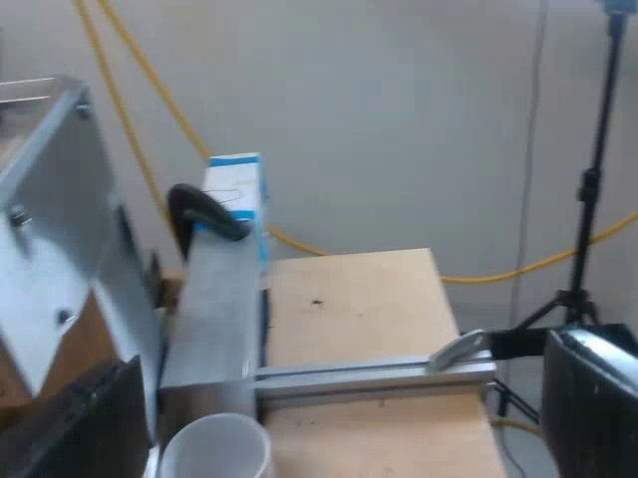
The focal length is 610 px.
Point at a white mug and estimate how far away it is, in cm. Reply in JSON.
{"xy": [215, 448], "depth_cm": 49.9}
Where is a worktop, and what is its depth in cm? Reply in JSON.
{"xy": [369, 298], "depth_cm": 76.0}
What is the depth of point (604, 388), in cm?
8.5
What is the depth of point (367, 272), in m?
0.806
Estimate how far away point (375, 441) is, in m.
0.574
